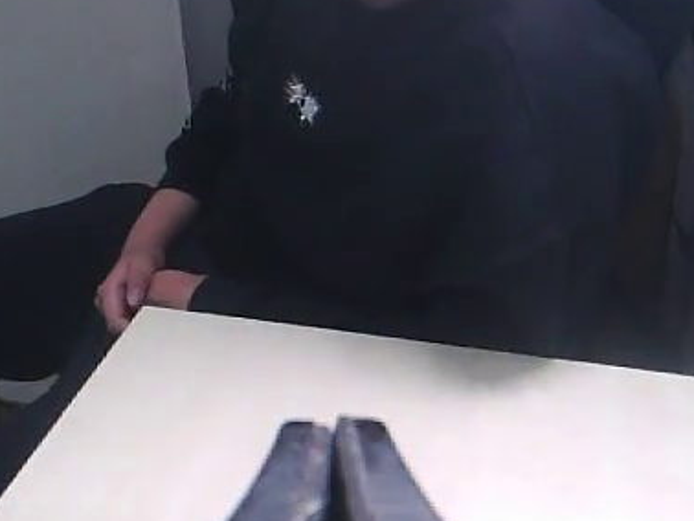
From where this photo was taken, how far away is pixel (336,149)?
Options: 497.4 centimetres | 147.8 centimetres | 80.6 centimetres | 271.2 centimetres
80.6 centimetres

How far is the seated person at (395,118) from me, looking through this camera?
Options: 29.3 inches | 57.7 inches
29.3 inches

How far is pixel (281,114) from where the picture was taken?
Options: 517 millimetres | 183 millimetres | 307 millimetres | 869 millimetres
869 millimetres

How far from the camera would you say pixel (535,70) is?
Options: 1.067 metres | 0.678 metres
0.678 metres

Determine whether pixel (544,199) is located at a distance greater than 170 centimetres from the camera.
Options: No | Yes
No

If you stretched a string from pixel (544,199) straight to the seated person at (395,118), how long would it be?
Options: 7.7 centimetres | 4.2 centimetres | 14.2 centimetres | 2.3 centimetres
14.2 centimetres

